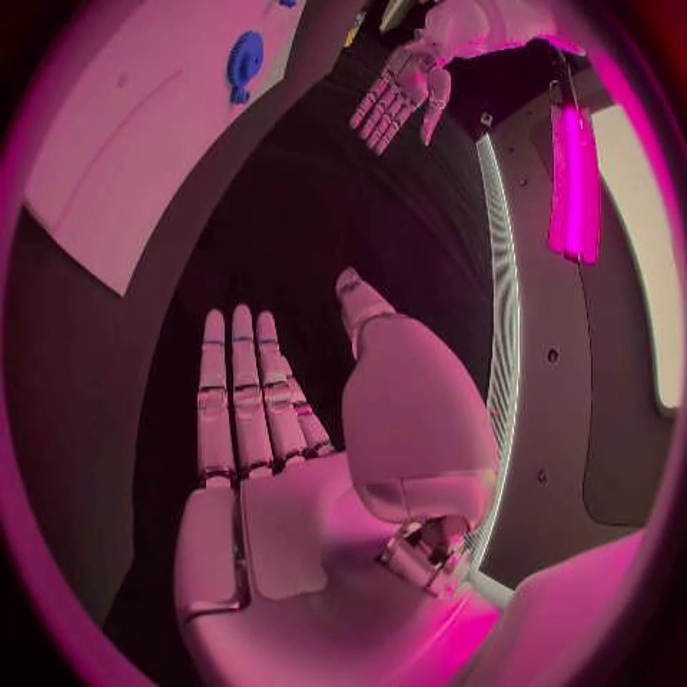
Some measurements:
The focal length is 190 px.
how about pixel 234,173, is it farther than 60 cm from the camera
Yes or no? no
